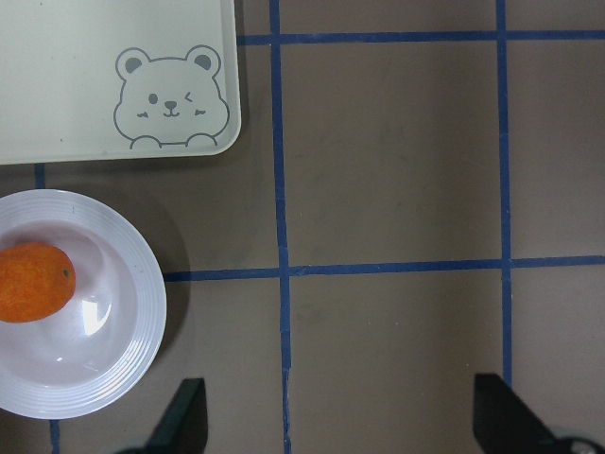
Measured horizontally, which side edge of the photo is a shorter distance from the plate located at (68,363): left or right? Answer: left
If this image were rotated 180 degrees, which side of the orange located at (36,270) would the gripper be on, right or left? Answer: left
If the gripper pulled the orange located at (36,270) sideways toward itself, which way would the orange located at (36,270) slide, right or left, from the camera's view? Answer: right
